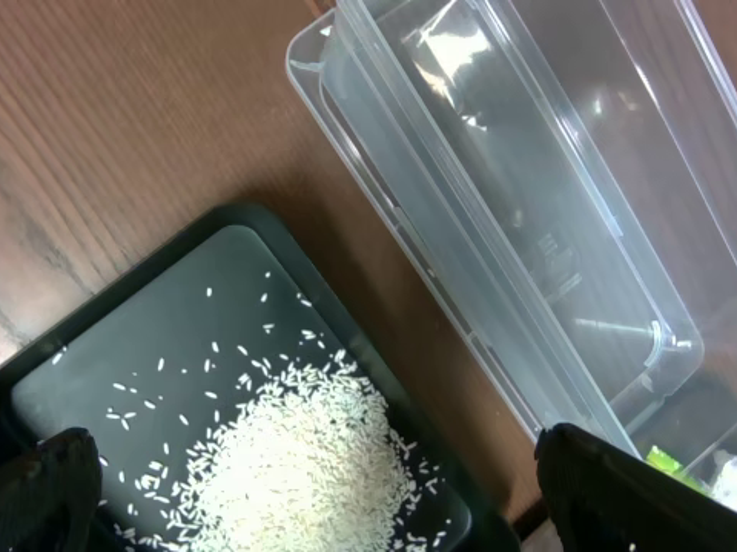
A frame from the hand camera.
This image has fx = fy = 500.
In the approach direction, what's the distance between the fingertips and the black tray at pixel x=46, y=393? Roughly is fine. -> Roughly 6 in ahead of the tips.
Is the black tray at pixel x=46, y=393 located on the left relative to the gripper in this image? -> yes
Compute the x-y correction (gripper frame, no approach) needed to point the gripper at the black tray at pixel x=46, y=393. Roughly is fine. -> Move 6 in left and 4 in down.
